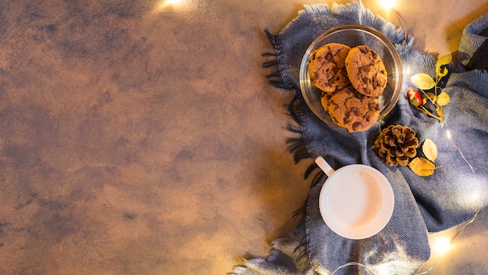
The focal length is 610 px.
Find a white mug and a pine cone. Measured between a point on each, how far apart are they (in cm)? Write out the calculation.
White mug: at (355, 200), depth ≈ 76.9 cm
Pine cone: at (397, 144), depth ≈ 75.9 cm
Difference across the image ≈ 8.7 cm
Depth difference = 76.9 - 75.9 = 1.0 cm
Distance = √(difference across the image² + depth difference²) = √(8.7² + 1.0²) = 8.8 cm
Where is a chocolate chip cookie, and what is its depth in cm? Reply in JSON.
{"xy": [353, 109], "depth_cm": 72.8}
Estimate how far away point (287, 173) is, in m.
0.805
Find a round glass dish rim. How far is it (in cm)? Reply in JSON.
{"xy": [371, 32], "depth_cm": 76.5}
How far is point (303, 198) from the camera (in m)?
0.807
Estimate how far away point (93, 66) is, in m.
0.788
